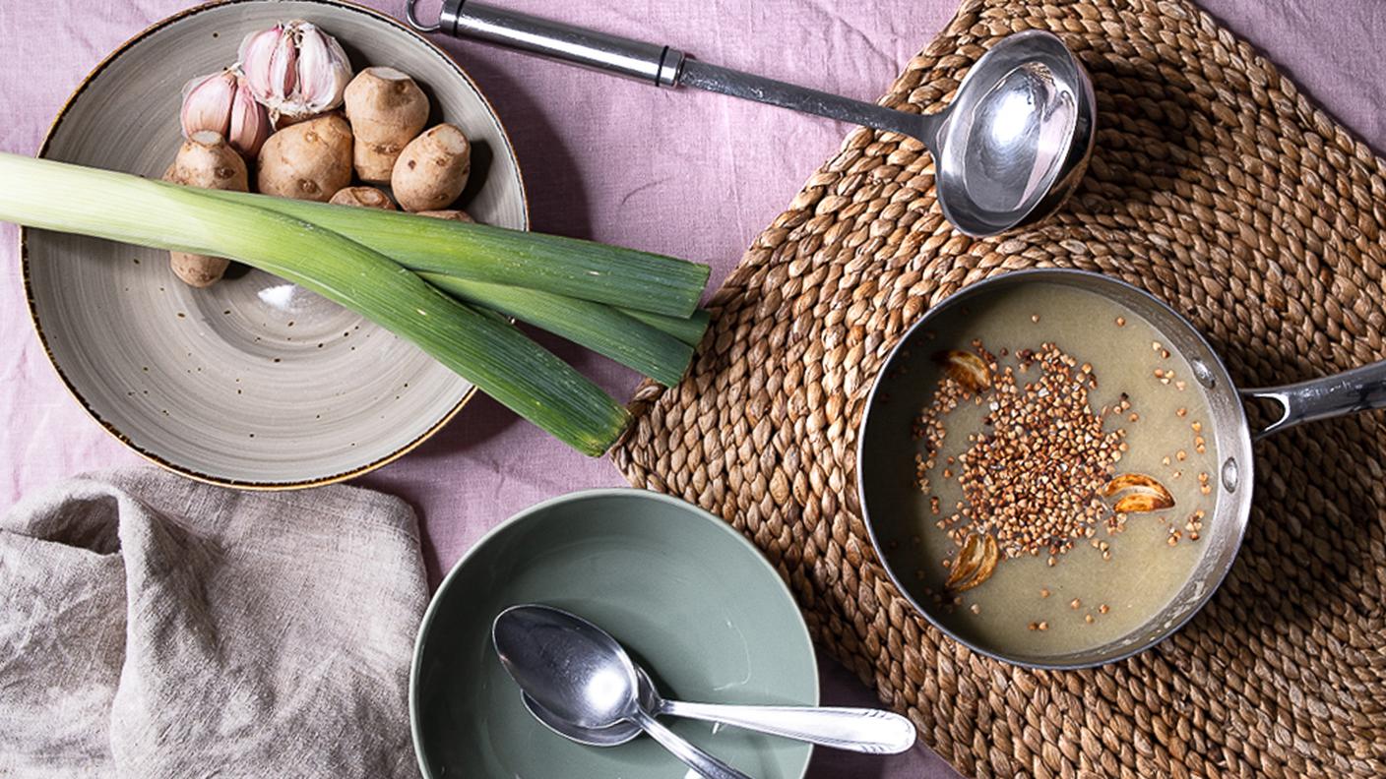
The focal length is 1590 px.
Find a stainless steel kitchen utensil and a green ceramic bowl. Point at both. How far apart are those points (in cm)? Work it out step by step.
Stainless steel kitchen utensil: at (754, 717), depth ≈ 76.3 cm
Green ceramic bowl: at (636, 603), depth ≈ 81.9 cm
Gap in the image plane ≈ 7.5 cm
Depth gap = 81.9 - 76.3 = 5.6 cm
Straight-line distance = √(gap in the image plane² + depth gap²) = √(7.5² + 5.6²) = 9.4 cm
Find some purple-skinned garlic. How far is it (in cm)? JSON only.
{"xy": [295, 70], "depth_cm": 79.5}
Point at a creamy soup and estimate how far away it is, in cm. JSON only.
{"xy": [1049, 470], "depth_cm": 78.6}
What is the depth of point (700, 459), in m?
0.805
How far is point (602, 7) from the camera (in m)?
0.845
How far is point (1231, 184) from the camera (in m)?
0.807
